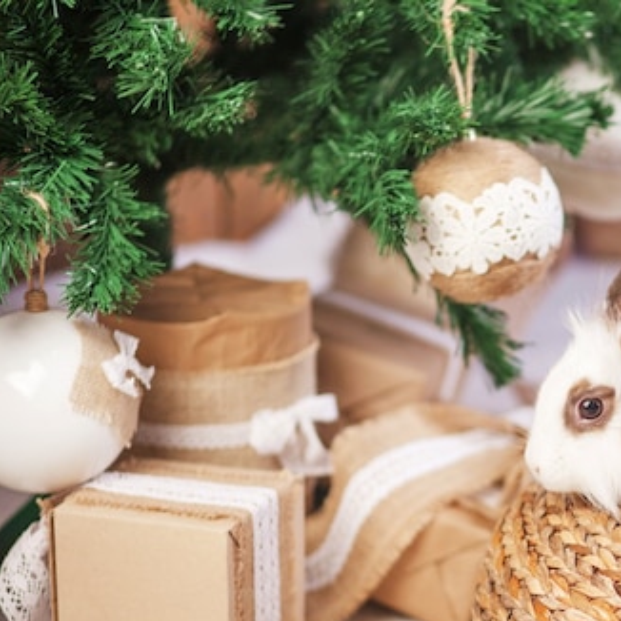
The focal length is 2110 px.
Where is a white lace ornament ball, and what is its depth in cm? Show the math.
Position in the image: (484, 220)
Edges: (469, 301), (498, 140)
Size in the image = sqrt((498 - 469)^2 + (301 - 140)^2) = 164 px
Real size: about 7.8 cm
Depth = focal length * real size / size in the image = 2110 * 7.8 / 164 = 100.4 cm
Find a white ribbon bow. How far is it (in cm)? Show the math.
Position in the image: (296, 433)
Edges: (252, 446), (336, 418)
Size in the image = sqrt((336 - 252)^2 + (446 - 418)^2) = 89 px
Real size: about 4.6 cm
Depth = focal length * real size / size in the image = 2110 * 4.6 / 89 = 109.1 cm
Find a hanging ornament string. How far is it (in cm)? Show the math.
Position in the image: (35, 288)
Edges: (35, 311), (42, 197)
Size in the image = sqrt((42 - 35)^2 + (311 - 197)^2) = 114 px
Real size: about 5.4 cm
Depth = focal length * real size / size in the image = 2110 * 5.4 / 114 = 99.9 cm
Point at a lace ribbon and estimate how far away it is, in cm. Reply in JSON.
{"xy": [260, 543], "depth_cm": 99.4}
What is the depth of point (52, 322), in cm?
98.5
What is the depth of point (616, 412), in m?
0.961
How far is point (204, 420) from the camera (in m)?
1.064
